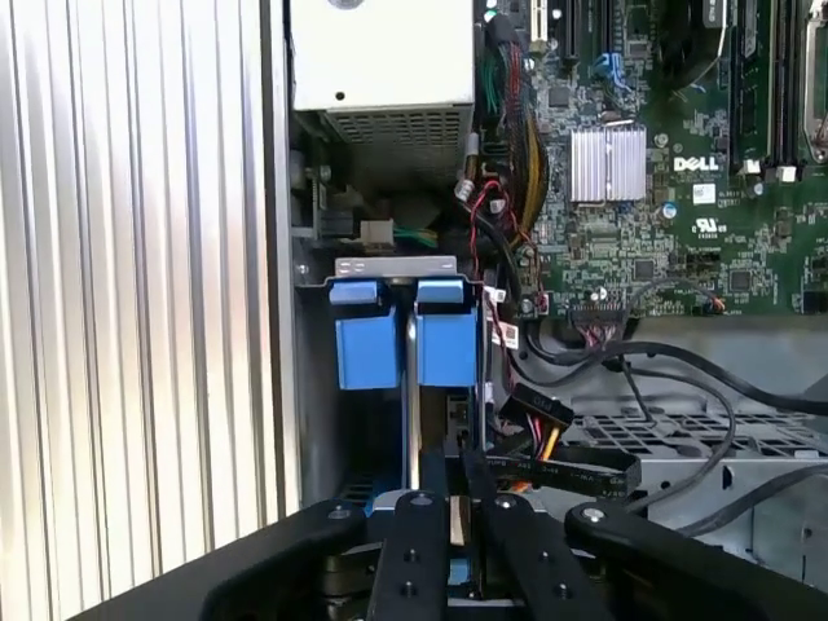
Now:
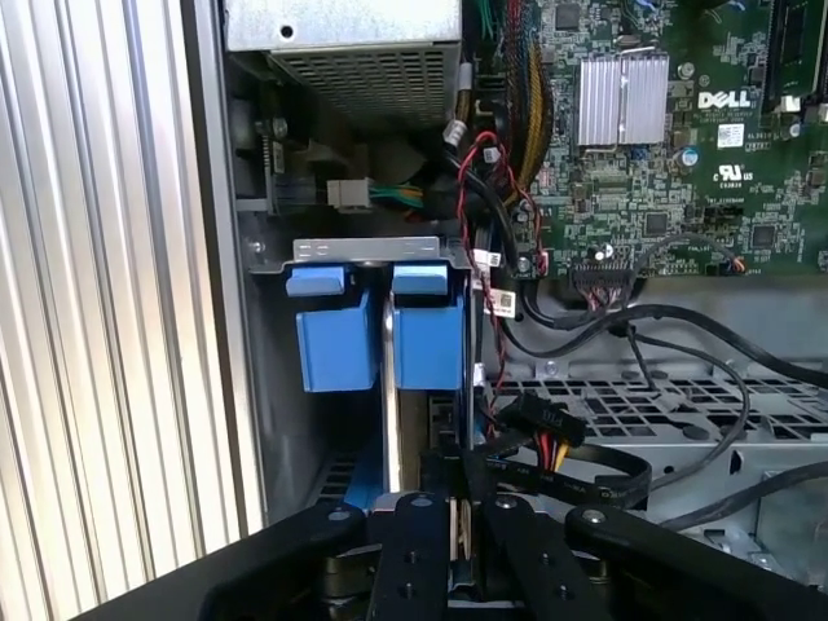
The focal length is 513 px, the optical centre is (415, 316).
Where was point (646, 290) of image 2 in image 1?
[638, 331]
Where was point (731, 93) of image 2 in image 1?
[701, 159]
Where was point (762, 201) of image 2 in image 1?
[737, 249]
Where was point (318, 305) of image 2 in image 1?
[354, 314]
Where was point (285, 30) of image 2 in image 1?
[338, 95]
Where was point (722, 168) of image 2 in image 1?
[699, 221]
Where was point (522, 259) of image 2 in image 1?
[525, 300]
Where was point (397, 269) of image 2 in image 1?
[421, 283]
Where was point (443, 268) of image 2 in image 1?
[459, 282]
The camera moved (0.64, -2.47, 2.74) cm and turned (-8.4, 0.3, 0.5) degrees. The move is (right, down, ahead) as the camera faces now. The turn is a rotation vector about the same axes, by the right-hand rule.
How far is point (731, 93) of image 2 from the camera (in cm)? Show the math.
Same point in image 1: (701, 159)
Lens distortion: small
Corrected for the turn = (701, 159) rotated by (8.4, -0.3, -0.5) degrees = (712, 70)
Shift in y = 70 - 93 = -23 px
Pixels from centre = 70 - 316 = -246 px
Depth = (focal length * move down - pixels from centre * move ahead) / shift = (513 * (-2.47) - (-246) * 2.74) / (-23) = (-1267.11 - (-674.04)) / (-23) = -593.07 / (-23) = 25.8 cm
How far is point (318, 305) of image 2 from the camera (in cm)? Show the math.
Same point in image 1: (354, 314)
Lens distortion: small
Corrected for the turn = (354, 314) rotated by (8.4, -0.3, -0.5) degrees = (350, 239)
Shift in y = 239 - 305 = -66 px
Pixels from centre = 239 - 316 = -77 px
Depth = (focal length * move down - pixels from centre * move ahead) / shift = (513 * (-2.47) - (-77) * 2.74) / (-66) = (-1267.11 - (-210.98)) / (-66) = -1056.13 / (-66) = 16.0 cm
